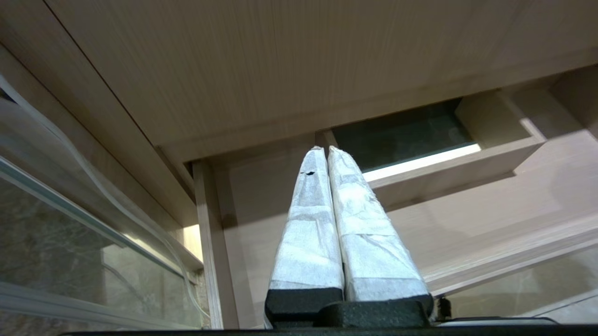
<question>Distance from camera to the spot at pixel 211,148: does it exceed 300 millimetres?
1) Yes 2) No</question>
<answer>1</answer>
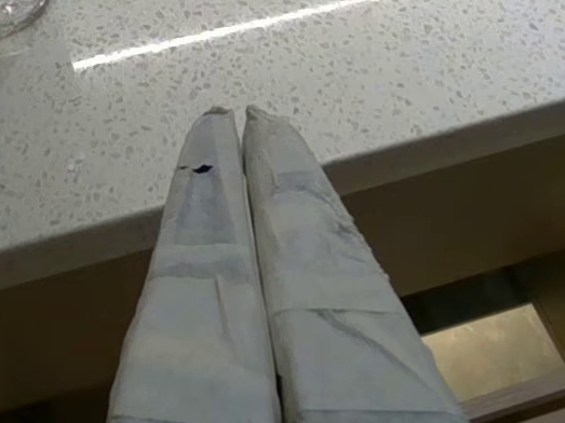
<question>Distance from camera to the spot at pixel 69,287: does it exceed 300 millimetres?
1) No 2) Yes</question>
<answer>2</answer>
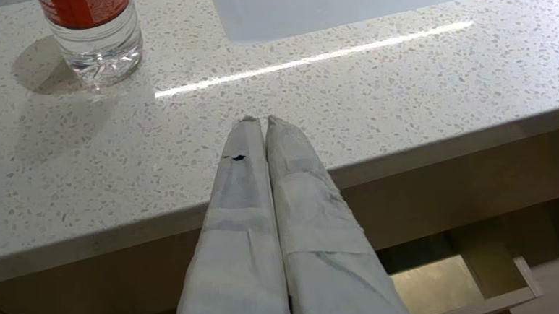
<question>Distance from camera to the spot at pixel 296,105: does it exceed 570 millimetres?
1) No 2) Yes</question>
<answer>1</answer>
